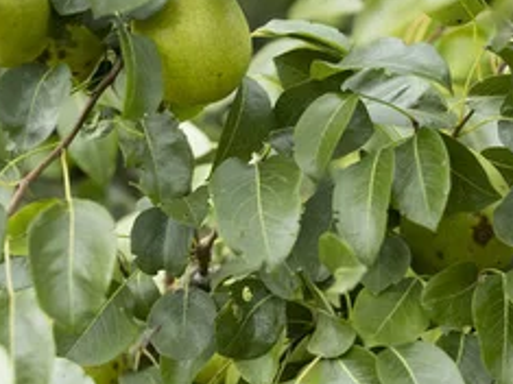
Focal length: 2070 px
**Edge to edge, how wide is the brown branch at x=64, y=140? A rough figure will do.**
about 4 mm

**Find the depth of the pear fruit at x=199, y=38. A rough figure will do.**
about 913 mm

